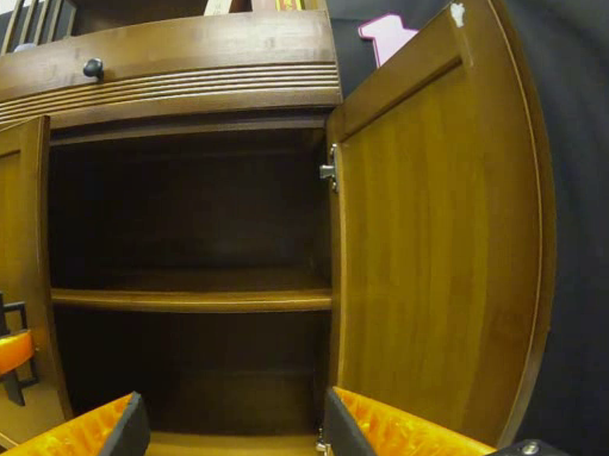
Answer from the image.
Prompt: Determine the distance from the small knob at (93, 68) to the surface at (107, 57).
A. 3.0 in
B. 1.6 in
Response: B

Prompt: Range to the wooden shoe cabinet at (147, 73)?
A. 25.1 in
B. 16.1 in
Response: B

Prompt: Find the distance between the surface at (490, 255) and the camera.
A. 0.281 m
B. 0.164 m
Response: B

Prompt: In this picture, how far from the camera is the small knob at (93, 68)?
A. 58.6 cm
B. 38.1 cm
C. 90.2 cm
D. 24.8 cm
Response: B

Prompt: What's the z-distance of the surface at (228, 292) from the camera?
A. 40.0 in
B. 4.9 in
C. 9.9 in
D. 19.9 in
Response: D

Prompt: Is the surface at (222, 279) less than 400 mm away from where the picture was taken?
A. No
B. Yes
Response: A

